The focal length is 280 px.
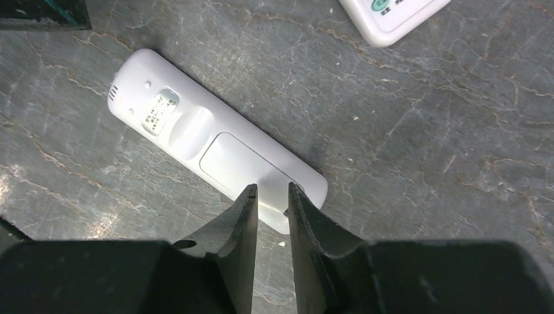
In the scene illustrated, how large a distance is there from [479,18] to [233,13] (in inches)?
5.44

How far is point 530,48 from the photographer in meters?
0.158

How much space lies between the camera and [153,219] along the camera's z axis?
19.6 cm

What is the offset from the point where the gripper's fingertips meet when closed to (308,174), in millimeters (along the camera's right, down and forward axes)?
(21, -7, 18)

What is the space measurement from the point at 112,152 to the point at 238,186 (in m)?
0.093

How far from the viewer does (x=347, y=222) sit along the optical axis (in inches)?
7.39

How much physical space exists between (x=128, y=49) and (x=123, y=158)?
0.228ft

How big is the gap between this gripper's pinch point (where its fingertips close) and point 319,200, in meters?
0.033

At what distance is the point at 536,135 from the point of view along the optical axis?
16.8 centimetres

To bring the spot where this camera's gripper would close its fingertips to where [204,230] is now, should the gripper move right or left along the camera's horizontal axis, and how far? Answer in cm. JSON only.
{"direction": "left", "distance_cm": 2.0}

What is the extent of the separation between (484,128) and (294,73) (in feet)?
0.392

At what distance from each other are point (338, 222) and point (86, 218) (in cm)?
17.7

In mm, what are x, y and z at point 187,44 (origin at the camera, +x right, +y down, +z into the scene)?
(-53, -67, 168)

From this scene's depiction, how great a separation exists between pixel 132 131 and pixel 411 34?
7.09 inches

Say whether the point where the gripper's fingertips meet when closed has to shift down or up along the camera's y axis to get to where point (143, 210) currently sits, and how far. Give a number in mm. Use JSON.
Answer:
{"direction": "down", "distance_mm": 19}

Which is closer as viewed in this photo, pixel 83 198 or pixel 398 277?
pixel 398 277

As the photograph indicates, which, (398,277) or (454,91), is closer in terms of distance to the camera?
(398,277)

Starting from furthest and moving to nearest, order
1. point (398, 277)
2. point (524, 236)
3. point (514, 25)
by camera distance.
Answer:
point (524, 236) > point (514, 25) > point (398, 277)

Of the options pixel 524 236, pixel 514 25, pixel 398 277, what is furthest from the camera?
pixel 524 236

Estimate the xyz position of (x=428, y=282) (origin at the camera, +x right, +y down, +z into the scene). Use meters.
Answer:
(0.017, 0.014, 0.031)

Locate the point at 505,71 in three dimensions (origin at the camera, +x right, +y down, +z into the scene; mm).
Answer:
(132, -49, 161)

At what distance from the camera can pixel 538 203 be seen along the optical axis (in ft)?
0.581

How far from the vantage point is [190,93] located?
0.513 feet

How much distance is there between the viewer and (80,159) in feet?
0.621

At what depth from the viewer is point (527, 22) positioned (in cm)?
15.5

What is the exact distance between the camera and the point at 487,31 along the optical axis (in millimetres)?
157

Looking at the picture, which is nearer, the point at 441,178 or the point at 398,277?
the point at 398,277
